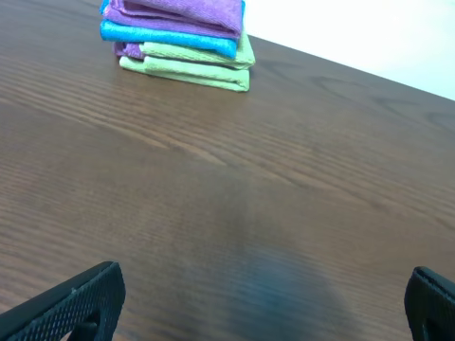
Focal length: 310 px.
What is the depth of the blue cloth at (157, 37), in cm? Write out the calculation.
Real span: about 15.7 cm
Endpoints: (100, 29), (236, 50)
Span in the image = sqrt((236 - 100)^2 + (50 - 29)^2) = 138 px
Distance from the camera = focal length * real span / span in the image = 310 * 15.7 / 138 = 35.3 cm
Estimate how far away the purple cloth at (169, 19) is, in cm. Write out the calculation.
Real span: about 15.2 cm
Endpoints: (108, 19), (241, 19)
Span in the image = 241 - 108 = 133 px
Distance from the camera = focal length * real span / span in the image = 310 * 15.2 / 133 = 35.4 cm
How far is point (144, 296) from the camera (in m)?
0.213
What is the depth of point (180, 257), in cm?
23.9
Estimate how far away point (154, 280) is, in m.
0.222
